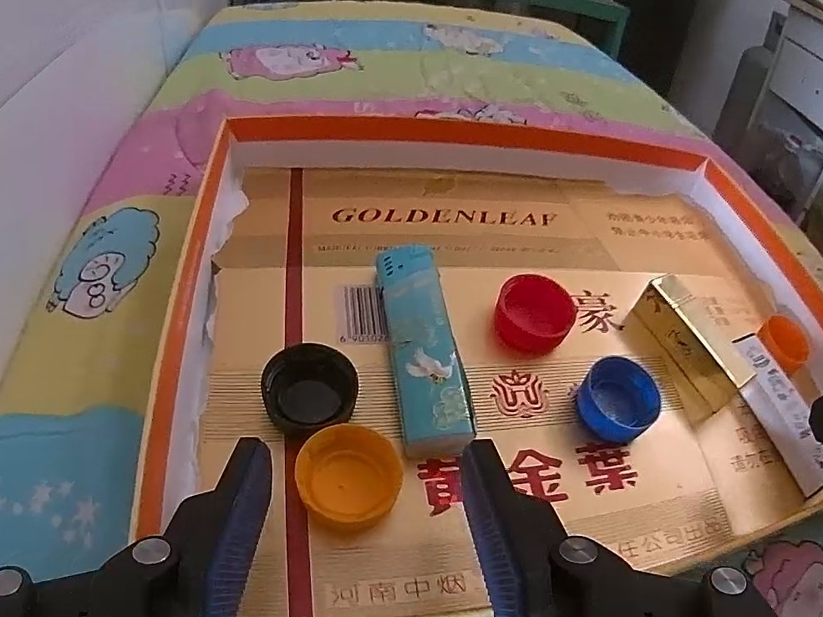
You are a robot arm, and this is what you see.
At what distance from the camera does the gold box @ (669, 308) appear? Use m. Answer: 0.187 m
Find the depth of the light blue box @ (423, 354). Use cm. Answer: 16.7 cm
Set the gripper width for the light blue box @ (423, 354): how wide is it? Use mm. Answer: 22 mm
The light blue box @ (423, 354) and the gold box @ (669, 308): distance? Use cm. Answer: 10.9 cm
